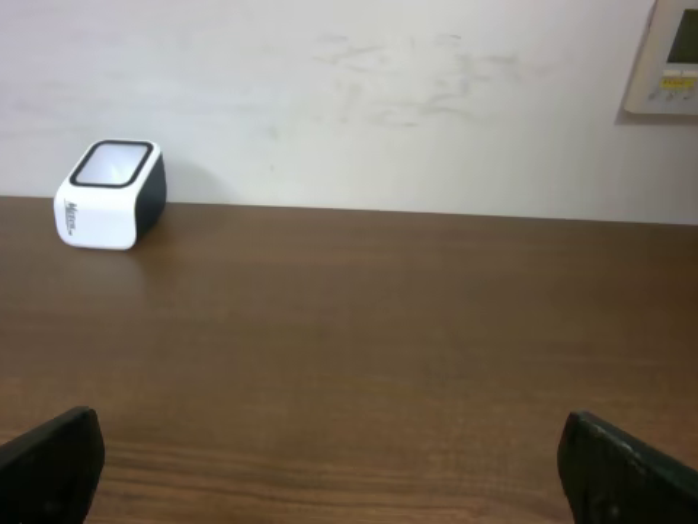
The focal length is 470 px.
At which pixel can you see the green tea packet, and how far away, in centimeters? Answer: not in this picture
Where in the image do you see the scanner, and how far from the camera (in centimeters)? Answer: [112, 195], 48.5 cm
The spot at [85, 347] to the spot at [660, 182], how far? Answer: 68.2 cm
